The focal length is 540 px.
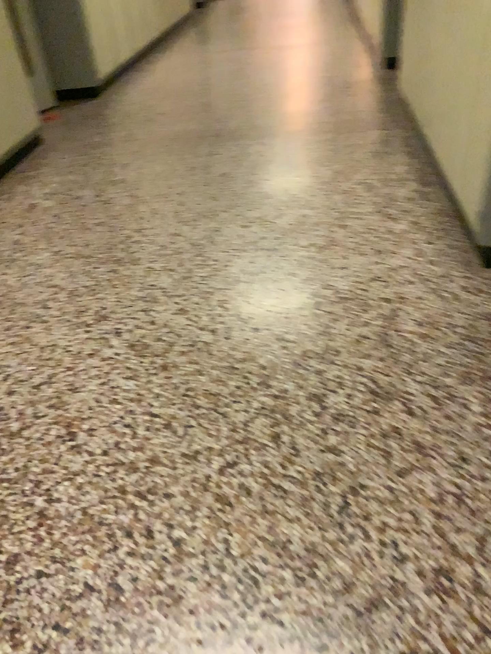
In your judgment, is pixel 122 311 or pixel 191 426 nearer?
pixel 191 426

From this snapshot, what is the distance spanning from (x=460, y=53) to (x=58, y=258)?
2.02m

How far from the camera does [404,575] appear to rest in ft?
3.99

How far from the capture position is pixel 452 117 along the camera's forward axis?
2430 millimetres

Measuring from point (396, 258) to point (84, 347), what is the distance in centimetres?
133

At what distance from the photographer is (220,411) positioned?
1.69m

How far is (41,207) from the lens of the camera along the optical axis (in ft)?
10.4

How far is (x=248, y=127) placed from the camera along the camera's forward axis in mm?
4086

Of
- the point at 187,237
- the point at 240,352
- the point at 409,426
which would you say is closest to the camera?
the point at 409,426

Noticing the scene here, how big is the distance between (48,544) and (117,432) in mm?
383

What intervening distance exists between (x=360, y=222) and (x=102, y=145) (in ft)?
7.43

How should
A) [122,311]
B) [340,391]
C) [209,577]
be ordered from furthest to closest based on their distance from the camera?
1. [122,311]
2. [340,391]
3. [209,577]

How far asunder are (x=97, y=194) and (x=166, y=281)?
3.91 feet

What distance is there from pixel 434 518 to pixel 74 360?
130cm

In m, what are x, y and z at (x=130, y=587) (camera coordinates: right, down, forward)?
(-0.26, 0.62, 1.25)

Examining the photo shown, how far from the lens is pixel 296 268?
7.70ft

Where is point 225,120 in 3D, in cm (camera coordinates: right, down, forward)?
(-15, -158, 430)

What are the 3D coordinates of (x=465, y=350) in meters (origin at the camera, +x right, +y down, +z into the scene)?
(0.73, 0.10, 1.80)

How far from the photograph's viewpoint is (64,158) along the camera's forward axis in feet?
12.6

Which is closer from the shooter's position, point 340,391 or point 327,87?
point 340,391

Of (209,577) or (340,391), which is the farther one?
(340,391)

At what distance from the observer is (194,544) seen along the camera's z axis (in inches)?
52.3

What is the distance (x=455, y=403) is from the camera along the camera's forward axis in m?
1.61
